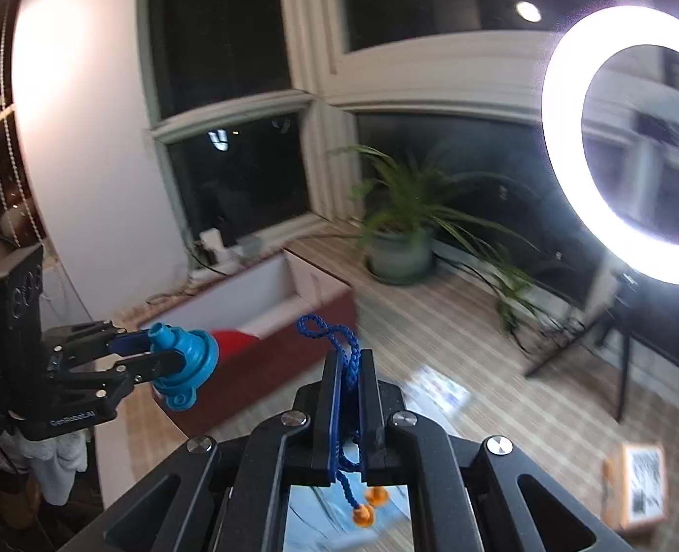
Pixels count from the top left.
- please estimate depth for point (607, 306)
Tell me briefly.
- Approximately 0.255 meters.
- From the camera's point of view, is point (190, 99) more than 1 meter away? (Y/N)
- N
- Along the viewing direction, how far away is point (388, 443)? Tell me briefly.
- It's about 0.072 meters away.
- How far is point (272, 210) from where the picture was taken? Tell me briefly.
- 0.823 meters from the camera.
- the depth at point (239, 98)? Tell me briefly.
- 0.632 meters.
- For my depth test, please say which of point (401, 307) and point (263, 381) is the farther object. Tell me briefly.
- Point (401, 307) is further.
